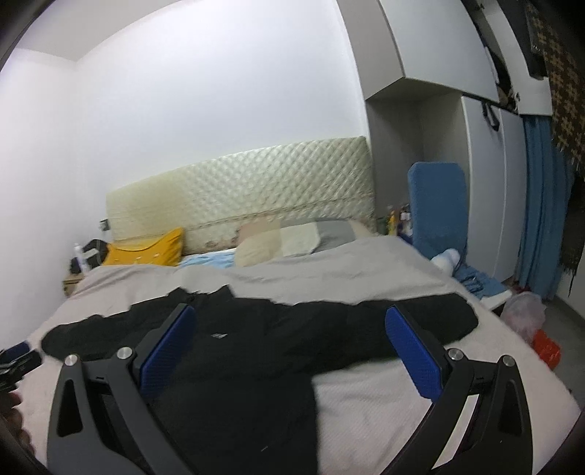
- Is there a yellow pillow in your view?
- Yes, there is a yellow pillow near the headboard.
- From where this photo was taken, how far away is the blue chair located at (437, 204)? [mm]
- I'd say 823 mm.
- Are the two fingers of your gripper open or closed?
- They are open, with a wide gap between them.
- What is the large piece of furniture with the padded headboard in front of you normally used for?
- It is a bed, which is normally used for sleeping and resting.
